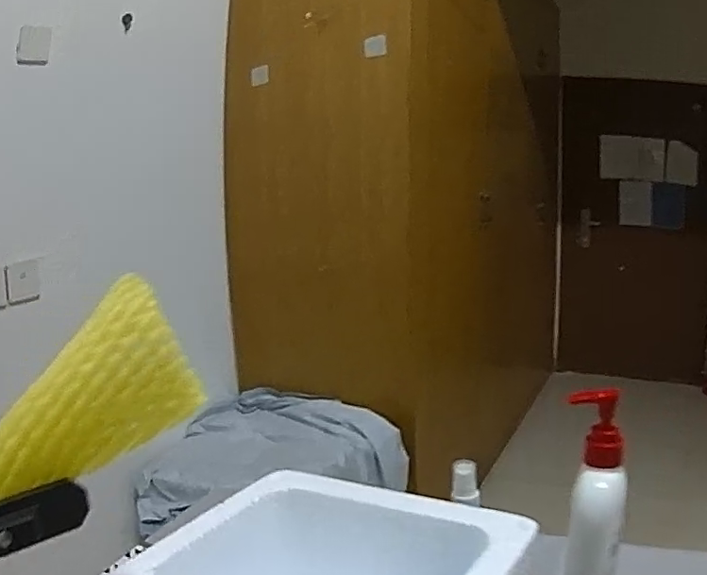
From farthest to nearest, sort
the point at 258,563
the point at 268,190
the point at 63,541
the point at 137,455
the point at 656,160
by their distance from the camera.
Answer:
the point at 656,160, the point at 268,190, the point at 137,455, the point at 63,541, the point at 258,563

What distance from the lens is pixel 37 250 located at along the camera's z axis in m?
1.149

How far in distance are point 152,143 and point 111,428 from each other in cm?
140.8

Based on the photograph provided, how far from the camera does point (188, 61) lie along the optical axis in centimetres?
152.9

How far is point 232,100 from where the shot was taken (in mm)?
1673

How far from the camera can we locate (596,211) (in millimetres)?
3577

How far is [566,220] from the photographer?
367.3 cm

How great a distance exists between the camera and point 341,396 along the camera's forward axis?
1.618 meters

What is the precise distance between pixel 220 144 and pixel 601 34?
2.950 meters

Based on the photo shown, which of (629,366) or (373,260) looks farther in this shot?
(629,366)

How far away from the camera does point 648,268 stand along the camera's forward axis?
3440mm

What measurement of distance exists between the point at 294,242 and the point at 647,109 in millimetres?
2860

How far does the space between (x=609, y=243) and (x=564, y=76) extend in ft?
3.906

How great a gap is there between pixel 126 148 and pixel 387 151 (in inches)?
25.95

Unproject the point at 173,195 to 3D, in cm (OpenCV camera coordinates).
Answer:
(-49.3, -26.8, 152.5)

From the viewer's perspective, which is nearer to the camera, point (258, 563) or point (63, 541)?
point (258, 563)

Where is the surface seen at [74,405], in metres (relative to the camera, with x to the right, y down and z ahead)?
(-0.098, 0.034, 0.181)

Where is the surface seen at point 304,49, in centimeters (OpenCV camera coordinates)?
(-16.1, -68.1, 154.7)

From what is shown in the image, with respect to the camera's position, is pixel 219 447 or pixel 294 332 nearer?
pixel 219 447

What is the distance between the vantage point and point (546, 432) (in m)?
2.697

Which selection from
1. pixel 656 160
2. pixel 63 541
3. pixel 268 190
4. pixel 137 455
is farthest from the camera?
pixel 656 160

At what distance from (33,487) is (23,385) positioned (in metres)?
1.111

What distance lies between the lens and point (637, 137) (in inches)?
133.72
